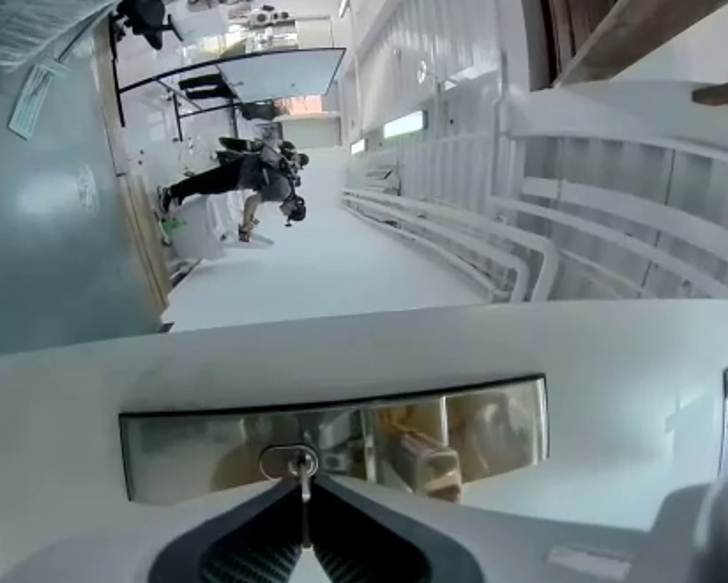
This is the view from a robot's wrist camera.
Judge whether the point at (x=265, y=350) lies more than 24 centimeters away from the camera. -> no
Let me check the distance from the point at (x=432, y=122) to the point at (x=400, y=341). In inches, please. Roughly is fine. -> I get 121 inches.
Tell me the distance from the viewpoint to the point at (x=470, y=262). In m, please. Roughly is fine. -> The depth is 2.26 meters.
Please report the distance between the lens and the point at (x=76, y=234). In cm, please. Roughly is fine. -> I'd say 83 centimeters.
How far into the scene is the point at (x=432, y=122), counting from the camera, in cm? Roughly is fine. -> The depth is 263 centimeters.
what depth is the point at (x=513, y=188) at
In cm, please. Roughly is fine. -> That's 173 centimeters.
